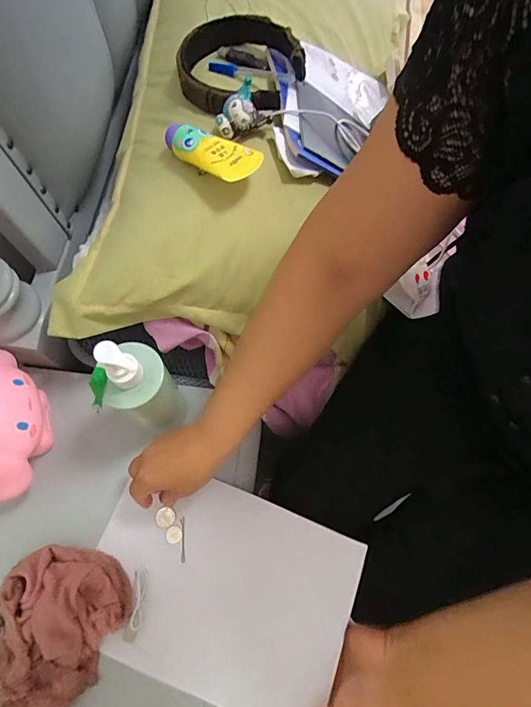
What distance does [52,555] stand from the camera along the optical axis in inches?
16.81

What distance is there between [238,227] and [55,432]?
0.351 metres

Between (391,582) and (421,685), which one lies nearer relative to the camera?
(421,685)

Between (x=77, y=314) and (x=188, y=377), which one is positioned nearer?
(x=77, y=314)

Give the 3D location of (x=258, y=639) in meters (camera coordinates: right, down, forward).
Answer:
(-0.008, 0.315, 0.430)

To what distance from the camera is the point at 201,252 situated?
420 mm

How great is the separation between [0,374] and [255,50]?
50.6 centimetres

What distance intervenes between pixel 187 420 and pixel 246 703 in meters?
0.310

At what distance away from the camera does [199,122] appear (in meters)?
0.478

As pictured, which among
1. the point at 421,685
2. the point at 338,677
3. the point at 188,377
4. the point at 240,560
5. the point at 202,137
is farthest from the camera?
the point at 188,377

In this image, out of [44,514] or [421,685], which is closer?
[421,685]

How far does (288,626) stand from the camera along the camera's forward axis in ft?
1.432

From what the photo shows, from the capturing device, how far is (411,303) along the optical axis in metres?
0.473

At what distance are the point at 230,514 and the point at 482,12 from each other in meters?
0.481

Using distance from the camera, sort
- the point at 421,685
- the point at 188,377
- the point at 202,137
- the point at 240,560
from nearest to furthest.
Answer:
1. the point at 421,685
2. the point at 202,137
3. the point at 240,560
4. the point at 188,377

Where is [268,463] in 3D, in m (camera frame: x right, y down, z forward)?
(0.004, 0.148, 0.529)

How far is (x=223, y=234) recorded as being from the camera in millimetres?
424

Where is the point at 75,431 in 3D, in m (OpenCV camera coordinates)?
(-0.248, 0.102, 0.511)

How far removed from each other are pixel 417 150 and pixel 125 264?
302 mm

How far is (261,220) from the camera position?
17.19 inches

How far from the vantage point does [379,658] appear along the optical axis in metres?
0.354

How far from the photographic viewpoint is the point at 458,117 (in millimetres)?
213

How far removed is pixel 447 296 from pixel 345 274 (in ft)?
0.629
